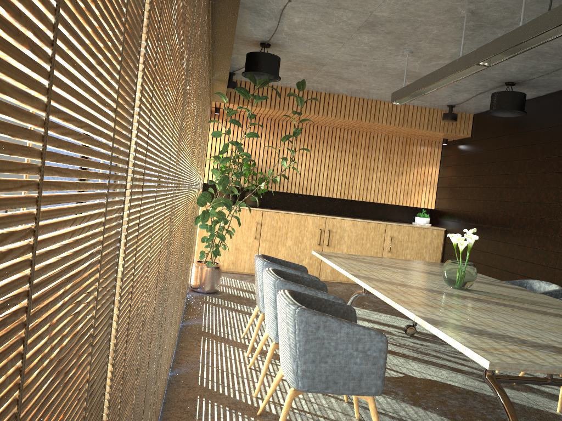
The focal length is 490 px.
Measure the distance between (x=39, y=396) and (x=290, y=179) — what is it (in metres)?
9.34

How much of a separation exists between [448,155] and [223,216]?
214 inches

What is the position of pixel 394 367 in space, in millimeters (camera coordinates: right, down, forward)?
(1131, 1556, 4834)

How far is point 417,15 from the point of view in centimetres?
483

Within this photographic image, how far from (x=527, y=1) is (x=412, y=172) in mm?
6104

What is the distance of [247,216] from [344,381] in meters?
6.42

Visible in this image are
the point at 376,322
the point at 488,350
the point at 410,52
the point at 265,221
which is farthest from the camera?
the point at 265,221

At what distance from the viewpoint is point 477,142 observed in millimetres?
8928

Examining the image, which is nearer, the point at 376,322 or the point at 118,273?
the point at 118,273

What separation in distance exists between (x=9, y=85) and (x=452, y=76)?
188 inches

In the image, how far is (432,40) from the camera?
5472 millimetres

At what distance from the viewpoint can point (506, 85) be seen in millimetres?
6984

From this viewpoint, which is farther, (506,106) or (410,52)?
(506,106)

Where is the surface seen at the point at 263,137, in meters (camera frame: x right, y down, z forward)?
(-0.35, -1.47, 9.77)

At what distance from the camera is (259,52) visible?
240 inches

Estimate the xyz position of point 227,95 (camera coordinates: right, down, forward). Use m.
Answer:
(-0.94, -2.02, 8.51)

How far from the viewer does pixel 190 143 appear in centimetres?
340

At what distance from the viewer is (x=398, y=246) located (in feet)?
31.6

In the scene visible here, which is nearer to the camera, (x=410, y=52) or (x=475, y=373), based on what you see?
(x=475, y=373)

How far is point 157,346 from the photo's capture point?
2.37 metres

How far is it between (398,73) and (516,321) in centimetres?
466

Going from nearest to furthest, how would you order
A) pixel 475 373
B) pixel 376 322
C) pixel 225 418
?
1. pixel 225 418
2. pixel 475 373
3. pixel 376 322

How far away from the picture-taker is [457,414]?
12.7 ft
